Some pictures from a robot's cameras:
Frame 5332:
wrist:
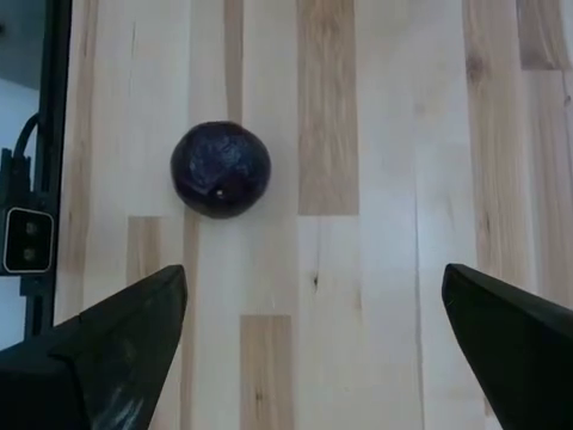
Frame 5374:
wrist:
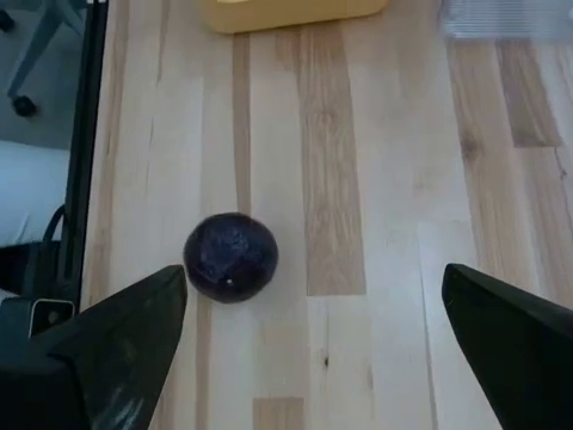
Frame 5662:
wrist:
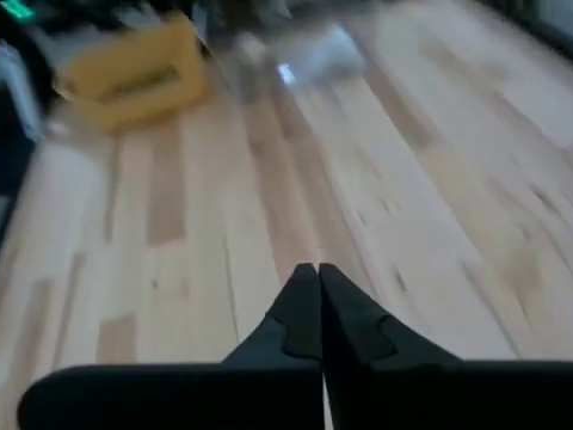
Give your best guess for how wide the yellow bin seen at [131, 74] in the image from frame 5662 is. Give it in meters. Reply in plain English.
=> About 0.196 m.
